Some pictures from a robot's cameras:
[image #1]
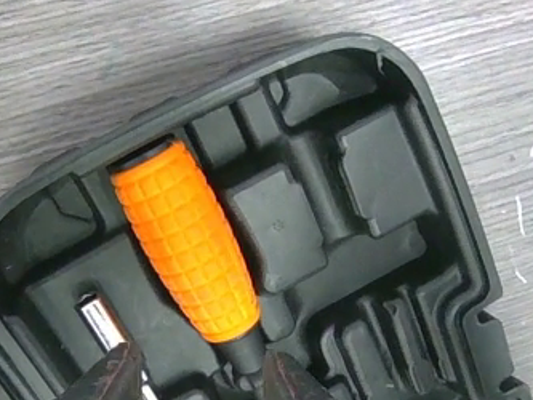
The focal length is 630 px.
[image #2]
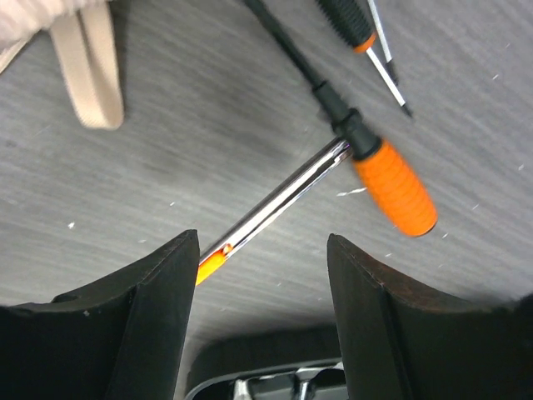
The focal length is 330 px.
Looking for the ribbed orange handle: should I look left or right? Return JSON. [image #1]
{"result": "left"}
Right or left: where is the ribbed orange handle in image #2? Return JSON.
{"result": "right"}
